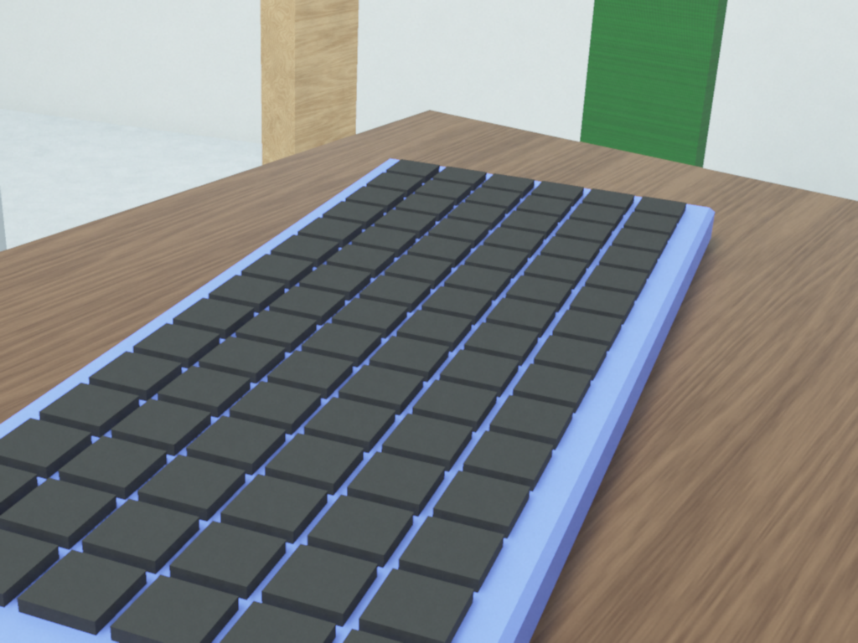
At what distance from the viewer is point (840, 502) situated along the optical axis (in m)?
0.28

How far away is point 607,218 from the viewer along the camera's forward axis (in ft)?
1.34

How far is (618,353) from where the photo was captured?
318mm

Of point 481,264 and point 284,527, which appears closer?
point 284,527

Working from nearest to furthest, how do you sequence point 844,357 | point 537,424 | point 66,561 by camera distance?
point 66,561
point 537,424
point 844,357

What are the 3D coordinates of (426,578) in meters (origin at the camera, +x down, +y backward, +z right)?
(0.048, -0.219, 0.000)

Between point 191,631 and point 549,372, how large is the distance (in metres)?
0.13

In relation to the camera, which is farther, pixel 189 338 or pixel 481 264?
pixel 481 264

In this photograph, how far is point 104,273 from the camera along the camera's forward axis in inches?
15.26

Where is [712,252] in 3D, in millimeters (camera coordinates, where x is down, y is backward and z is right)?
(-25, -433, 103)

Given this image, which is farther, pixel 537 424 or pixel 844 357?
pixel 844 357

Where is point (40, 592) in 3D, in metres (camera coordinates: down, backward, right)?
(0.048, -0.210, -0.069)

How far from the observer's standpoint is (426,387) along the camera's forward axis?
295 millimetres

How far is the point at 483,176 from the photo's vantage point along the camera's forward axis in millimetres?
448

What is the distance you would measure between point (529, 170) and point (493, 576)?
0.31 m

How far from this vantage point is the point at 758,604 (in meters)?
0.24

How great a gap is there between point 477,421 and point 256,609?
82mm

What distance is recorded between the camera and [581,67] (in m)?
3.41

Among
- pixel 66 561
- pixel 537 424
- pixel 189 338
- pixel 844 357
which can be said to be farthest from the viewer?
pixel 844 357

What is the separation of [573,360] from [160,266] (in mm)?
157

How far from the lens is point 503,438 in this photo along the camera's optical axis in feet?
0.88

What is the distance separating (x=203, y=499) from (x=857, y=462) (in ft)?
0.54

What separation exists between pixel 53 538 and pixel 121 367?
0.231ft
